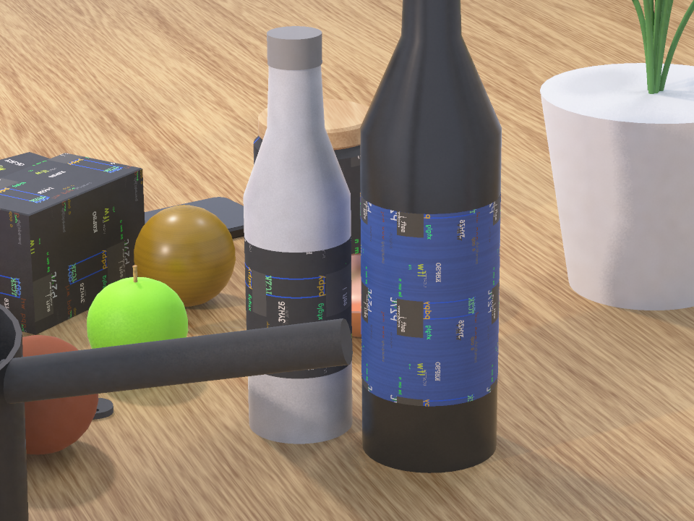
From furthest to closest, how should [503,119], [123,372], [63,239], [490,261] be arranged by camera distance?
[503,119]
[63,239]
[490,261]
[123,372]

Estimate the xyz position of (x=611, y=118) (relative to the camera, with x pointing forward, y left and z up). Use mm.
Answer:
(1381, -166, 89)

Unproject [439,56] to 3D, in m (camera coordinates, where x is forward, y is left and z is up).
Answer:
(1.146, -0.048, 0.106)

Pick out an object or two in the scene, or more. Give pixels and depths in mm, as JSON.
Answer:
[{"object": "box", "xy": [66, 236], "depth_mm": 1410}]

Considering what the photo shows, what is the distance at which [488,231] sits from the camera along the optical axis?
117.4 cm

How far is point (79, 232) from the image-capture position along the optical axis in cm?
142.1

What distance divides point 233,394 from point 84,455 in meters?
0.117

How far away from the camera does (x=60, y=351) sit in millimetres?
1211

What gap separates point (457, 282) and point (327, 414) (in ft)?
0.412

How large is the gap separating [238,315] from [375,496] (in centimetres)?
28.2

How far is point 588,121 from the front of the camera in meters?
1.388

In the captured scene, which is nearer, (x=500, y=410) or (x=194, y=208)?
(x=500, y=410)

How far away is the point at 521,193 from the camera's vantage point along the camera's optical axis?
1667 millimetres

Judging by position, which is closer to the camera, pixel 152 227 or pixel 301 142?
pixel 301 142

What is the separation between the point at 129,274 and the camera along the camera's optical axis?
1.474 m

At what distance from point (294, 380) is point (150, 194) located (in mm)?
474

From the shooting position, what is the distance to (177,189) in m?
1.684

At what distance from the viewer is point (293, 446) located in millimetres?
1240
